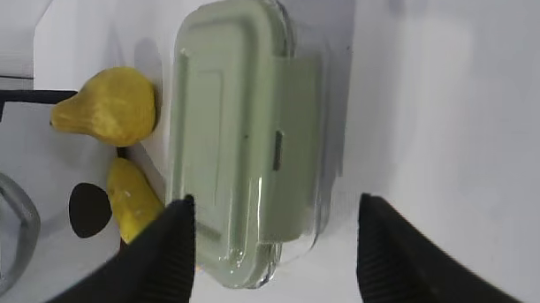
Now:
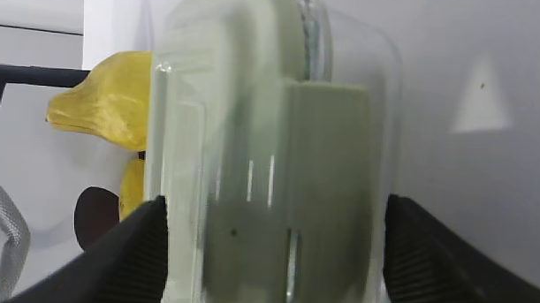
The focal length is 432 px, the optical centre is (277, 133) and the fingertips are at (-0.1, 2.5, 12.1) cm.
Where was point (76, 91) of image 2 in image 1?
[75, 99]
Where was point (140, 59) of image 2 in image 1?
[126, 71]
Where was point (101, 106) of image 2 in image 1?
[97, 109]
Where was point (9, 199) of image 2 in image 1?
[20, 189]
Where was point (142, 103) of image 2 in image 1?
[130, 104]
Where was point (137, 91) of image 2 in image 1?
[125, 95]
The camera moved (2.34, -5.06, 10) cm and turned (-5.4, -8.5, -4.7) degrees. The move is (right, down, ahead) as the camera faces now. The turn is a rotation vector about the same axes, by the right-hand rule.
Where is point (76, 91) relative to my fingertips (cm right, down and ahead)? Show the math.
Same point in image 1: (75, 99)
Lens distortion: small
Without the rotation = (75, 99) rotated by (5.4, 8.5, 4.7) degrees = (151, 47)
Parallax in x = 151 - 76 = 75 px
Pixels from centre = 151 - 277 = -126 px
Depth = (focal length * move right - pixels from centre * move ahead) / parallax = (432 * 2.34 - (-126) * 10) / 75 = (1010.88 - (-1260)) / 75 = 2270.88 / 75 = 30.3 cm
Right of the camera = (x - centre x) * depth / focal length = (76 - 277) * 30.3 / 432 = -14.1 cm
Down from the camera = (y - centre y) * depth / focal length = (91 - 133) * 30.3 / 432 = -2.9 cm
From the fingertips = (right, down, depth) - fingertips = (-14.1, -2.9, 30.3) - (-0.1, 2.5, 12.1) = (-14.0, -5.4, 18.2) cm
If I closed now, would that point be between the fingertips? no
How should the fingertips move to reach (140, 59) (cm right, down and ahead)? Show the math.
Same point in image 1: (126, 71)
Lens distortion: small
Without the rotation = (126, 71) rotated by (5.4, 8.5, 4.7) degrees = (200, 23)
Parallax in x = 200 - 140 = 60 px
Pixels from centre = 200 - 277 = -77 px
Depth = (focal length * move right - pixels from centre * move ahead) / parallax = (432 * 2.34 - (-77) * 10) / 60 = (1010.88 - (-770)) / 60 = 1780.88 / 60 = 29.7 cm
Right of the camera = (x - centre x) * depth / focal length = (140 - 277) * 29.7 / 432 = -9.4 cm
Down from the camera = (y - centre y) * depth / focal length = (59 - 133) * 29.7 / 432 = -5.1 cm
From the fingertips = (right, down, depth) - fingertips = (-9.4, -5.1, 29.7) - (-0.1, 2.5, 12.1) = (-9.3, -7.6, 17.6) cm
If I closed now, would that point be between the fingertips? no
